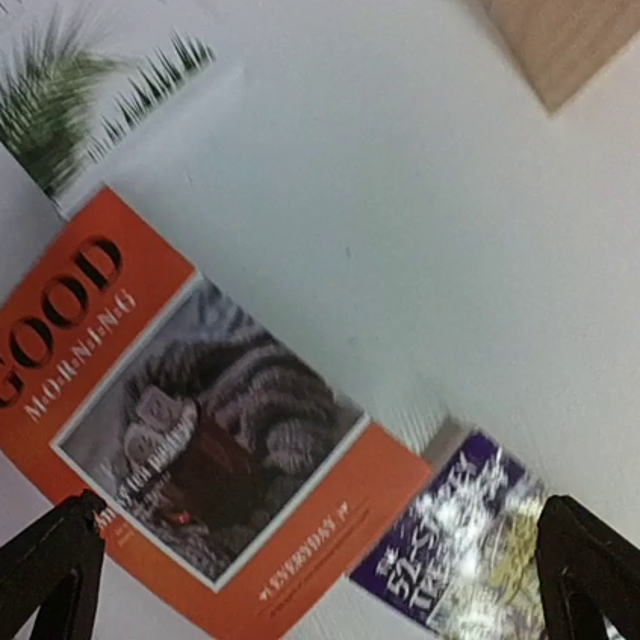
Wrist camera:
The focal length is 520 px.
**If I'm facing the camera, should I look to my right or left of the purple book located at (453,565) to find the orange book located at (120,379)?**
Right

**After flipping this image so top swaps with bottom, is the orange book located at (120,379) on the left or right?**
Left

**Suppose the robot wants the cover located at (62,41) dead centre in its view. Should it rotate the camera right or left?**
Left

